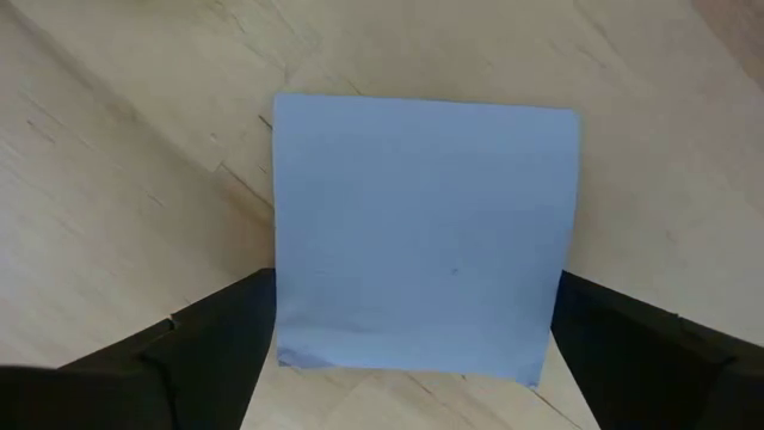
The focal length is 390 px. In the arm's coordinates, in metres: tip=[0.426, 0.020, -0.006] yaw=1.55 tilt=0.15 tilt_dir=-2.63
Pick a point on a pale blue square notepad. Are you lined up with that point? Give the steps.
Pale blue square notepad: pixel (425, 233)
Where the gripper would land: (415, 284)
Offset right in the image ≈ 0.002 m
Offset up in the image ≈ 0.016 m
Image right, in the arm's axes = (cos(yaw), sin(yaw)) = (cos(1.55), sin(1.55)) = (0.021, 1.000)
Image up, in the arm's axes = (-sin(yaw), cos(yaw)) = (-1.000, 0.021)
Move = offset right · image right + offset up · image up = 0.002 · (0.021, 1.000) + 0.016 · (-1.000, 0.021) = (-0.016, 0.002) m
New position = tip + move = (0.426, 0.020) + (-0.016, 0.002) = (0.410, 0.022) m
Length of the move = √((-0.016)² + 0.002²) = 0.016 m
Lined up (within 0.02 m)? 0.016 < 0.02, so yes
